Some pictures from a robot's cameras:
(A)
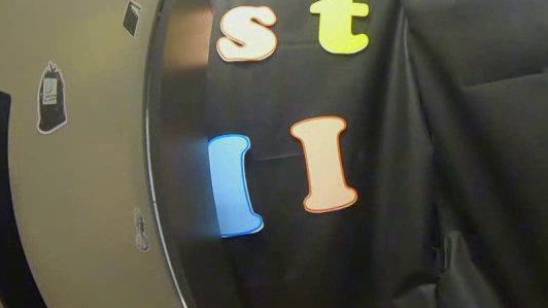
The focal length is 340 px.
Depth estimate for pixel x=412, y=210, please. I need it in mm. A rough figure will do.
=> I'd say 829mm.
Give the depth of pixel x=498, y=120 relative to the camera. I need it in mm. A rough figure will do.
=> Around 579mm.
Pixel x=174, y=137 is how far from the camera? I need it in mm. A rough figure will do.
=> It's about 452mm away.
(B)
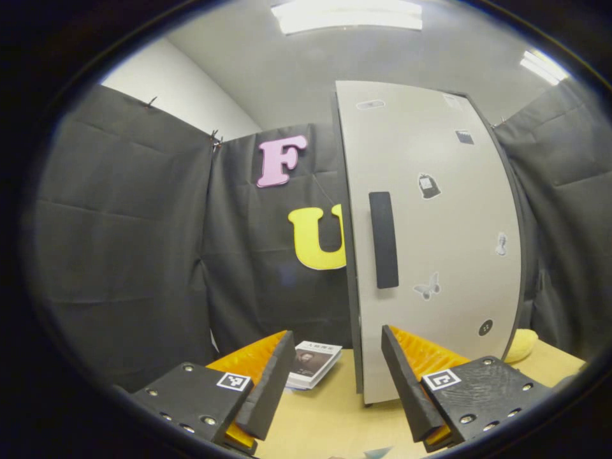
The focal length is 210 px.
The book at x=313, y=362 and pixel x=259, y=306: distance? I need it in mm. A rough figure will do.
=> The distance is about 198mm.
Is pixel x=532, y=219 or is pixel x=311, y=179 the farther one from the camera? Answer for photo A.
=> pixel x=311, y=179
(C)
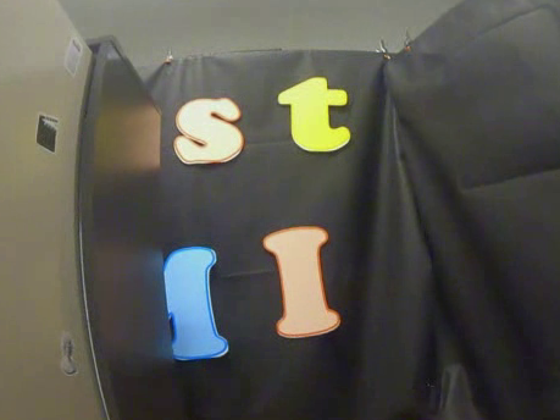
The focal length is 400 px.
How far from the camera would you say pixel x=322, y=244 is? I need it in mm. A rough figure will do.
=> It's 935mm away.
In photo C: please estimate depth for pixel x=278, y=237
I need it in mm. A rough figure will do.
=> Pixel x=278, y=237 sits about 936mm away.
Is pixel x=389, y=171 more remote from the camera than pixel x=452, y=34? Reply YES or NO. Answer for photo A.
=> YES
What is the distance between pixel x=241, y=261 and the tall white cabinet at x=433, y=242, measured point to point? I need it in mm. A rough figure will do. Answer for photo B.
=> Roughly 369mm in a straight line.
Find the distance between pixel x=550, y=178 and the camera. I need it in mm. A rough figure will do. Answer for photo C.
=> Its depth is about 522mm.
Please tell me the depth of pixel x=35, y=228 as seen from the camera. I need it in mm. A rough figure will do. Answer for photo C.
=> Pixel x=35, y=228 sits about 336mm away.
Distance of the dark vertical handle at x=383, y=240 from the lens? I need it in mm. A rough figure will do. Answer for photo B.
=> The depth is 144mm.
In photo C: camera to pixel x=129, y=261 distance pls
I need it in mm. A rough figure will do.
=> 514mm from the camera.
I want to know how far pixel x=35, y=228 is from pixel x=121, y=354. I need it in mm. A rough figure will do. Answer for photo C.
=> I get 205mm.
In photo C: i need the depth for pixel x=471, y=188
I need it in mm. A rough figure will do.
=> The depth is 709mm.
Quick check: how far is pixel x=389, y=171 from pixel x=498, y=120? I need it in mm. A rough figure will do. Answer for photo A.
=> 375mm
